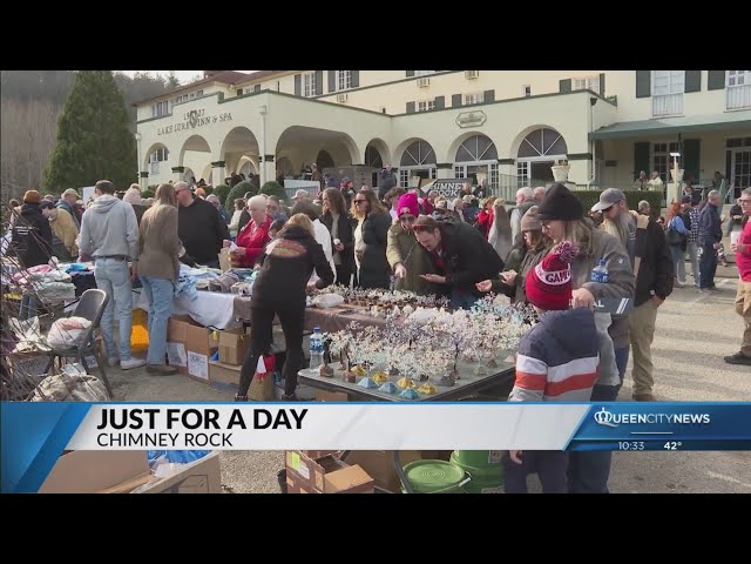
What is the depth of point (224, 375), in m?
5.082
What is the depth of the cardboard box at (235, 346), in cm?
515.2
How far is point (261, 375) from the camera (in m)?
4.797
